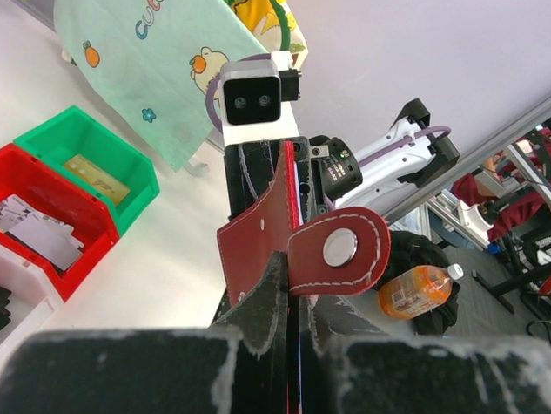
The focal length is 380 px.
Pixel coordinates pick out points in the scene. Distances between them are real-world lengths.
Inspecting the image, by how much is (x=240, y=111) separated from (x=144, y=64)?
399 mm

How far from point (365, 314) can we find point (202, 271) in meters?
0.400

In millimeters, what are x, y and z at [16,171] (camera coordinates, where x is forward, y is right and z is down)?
(525, -347, -48)

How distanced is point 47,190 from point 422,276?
718 millimetres

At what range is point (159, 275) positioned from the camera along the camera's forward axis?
2.003 feet

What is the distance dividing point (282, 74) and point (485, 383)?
0.884 feet

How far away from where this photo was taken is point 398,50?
0.705 m

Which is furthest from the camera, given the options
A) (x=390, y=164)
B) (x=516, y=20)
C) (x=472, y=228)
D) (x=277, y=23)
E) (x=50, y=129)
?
(x=472, y=228)

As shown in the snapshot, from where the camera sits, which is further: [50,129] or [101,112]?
[101,112]

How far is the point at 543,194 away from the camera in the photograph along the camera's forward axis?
3.000 ft

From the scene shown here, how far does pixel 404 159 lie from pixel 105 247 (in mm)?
426

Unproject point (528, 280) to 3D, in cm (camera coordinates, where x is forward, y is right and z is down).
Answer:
(344.0, 243.5, 70.4)

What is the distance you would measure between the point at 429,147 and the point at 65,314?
51.3 centimetres

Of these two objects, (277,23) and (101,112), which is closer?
(277,23)

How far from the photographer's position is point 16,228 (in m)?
0.515

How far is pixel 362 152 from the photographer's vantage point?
45.3cm

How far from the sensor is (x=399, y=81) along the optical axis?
741mm

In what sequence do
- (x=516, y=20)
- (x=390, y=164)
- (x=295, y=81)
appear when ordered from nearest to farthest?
(x=295, y=81) < (x=390, y=164) < (x=516, y=20)

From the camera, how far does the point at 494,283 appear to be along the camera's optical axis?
3613 mm

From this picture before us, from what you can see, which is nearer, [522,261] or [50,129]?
[50,129]

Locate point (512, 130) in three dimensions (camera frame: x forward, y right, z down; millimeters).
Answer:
(730, 481, -156)

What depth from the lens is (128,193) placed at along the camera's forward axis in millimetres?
657

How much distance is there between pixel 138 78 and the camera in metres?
0.623
